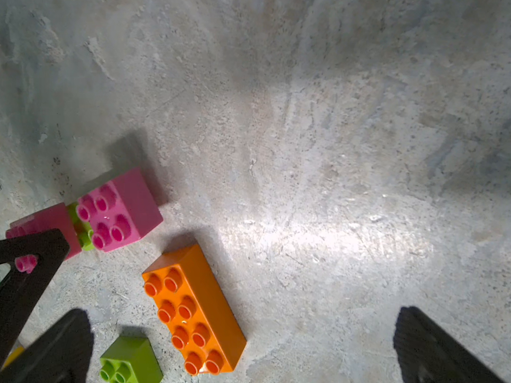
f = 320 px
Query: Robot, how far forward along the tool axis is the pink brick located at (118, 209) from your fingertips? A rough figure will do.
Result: Around 7 cm
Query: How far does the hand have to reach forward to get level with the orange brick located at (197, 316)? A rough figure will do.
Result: Around 5 cm
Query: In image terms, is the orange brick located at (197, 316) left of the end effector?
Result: Yes
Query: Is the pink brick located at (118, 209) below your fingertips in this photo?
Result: No
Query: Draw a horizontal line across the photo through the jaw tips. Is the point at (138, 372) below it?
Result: Yes
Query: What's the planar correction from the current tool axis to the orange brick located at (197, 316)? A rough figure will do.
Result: Left 2 cm, then down 7 cm
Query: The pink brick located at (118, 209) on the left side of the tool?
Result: Yes
